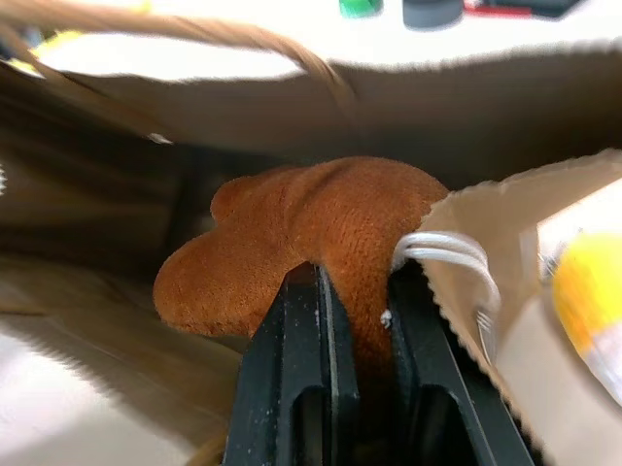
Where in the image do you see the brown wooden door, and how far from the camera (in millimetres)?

not in view

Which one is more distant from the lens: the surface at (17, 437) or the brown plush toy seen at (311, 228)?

the surface at (17, 437)

